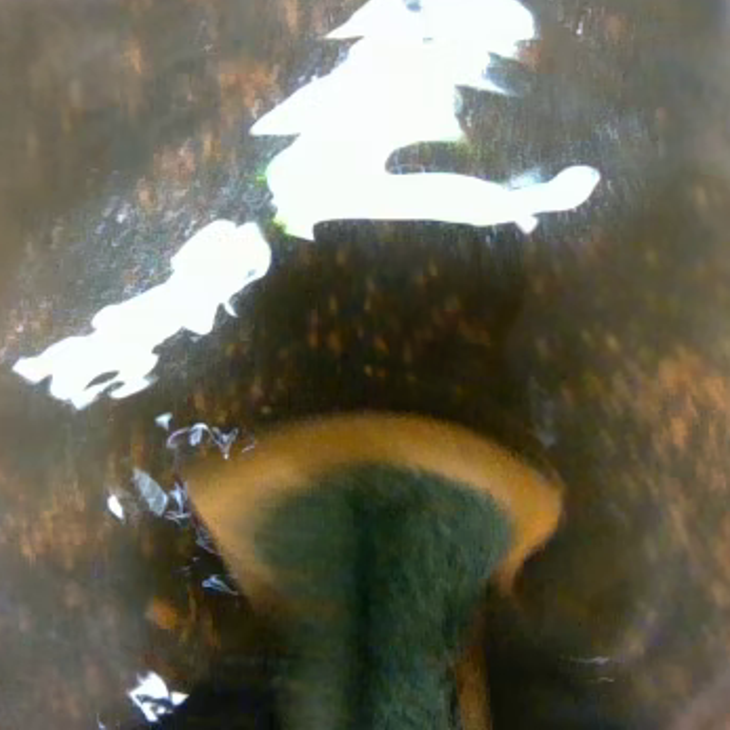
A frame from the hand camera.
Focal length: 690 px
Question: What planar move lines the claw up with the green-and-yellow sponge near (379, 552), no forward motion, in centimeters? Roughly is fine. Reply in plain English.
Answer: That's 0 cm to the left and 2 cm up.

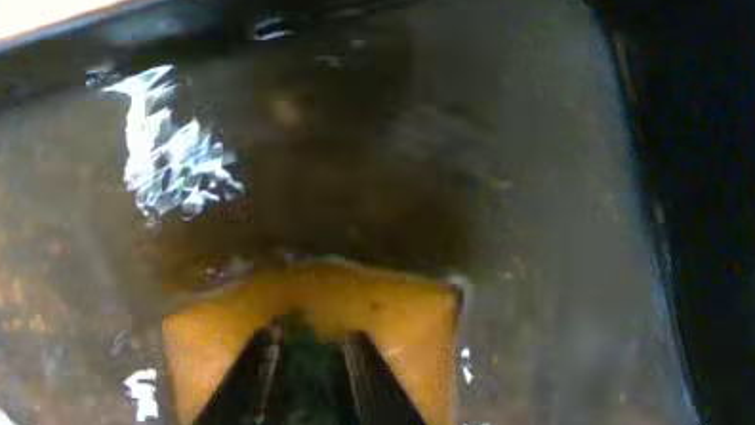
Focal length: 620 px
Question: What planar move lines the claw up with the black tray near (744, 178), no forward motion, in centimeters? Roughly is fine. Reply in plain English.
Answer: That's 6 cm to the right and 3 cm up.

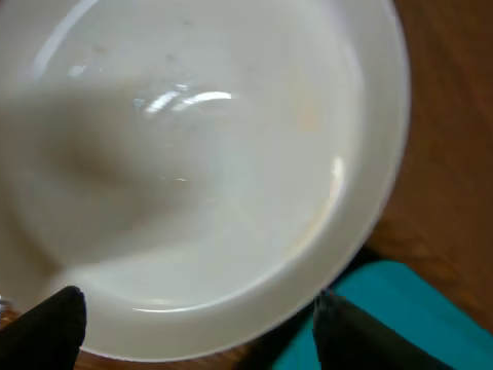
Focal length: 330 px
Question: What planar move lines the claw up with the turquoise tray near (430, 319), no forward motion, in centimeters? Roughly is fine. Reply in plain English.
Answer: That's 20 cm to the right and 16 cm down.

